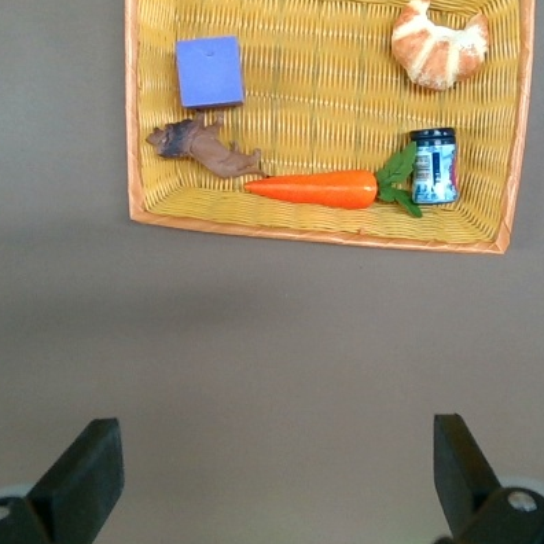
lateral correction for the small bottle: right
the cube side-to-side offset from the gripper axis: 8.7 cm to the left
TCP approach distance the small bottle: 39.9 cm
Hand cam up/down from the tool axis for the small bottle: up
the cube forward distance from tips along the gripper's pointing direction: 37.2 cm
